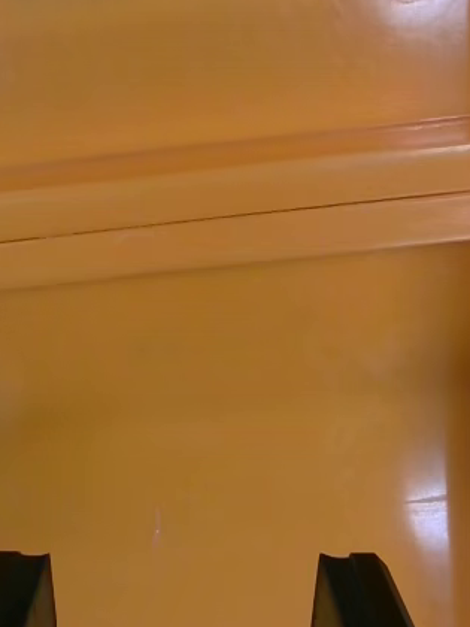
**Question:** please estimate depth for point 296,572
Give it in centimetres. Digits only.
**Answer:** 30

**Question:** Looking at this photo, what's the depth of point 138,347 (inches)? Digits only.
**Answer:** 10

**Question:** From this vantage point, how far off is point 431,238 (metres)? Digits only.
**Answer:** 0.19

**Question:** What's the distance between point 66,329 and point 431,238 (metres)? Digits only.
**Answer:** 0.15

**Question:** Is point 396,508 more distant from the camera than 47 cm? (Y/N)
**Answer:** N

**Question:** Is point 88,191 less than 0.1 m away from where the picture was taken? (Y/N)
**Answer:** N

